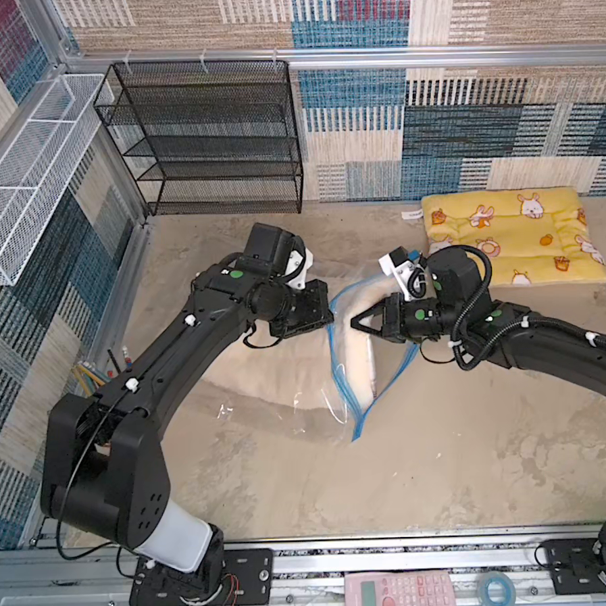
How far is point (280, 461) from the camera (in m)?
0.858
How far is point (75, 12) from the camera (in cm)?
89.3
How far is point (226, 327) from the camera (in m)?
0.570
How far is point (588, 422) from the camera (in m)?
0.896
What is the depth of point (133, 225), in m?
1.251
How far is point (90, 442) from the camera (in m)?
0.485
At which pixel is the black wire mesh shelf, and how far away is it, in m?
(198, 138), 1.108 m
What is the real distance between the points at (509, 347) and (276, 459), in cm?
45.8
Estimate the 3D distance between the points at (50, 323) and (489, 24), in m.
0.955
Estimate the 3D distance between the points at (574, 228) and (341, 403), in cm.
67.0
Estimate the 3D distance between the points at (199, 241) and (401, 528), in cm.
73.8
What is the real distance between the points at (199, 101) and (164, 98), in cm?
6.9
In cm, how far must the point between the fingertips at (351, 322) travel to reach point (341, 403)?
12.7
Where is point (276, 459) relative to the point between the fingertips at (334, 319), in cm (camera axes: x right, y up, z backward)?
-9.7, -23.7, -1.1
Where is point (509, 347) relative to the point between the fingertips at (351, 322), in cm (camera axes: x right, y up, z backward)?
20.3, -0.6, 18.8
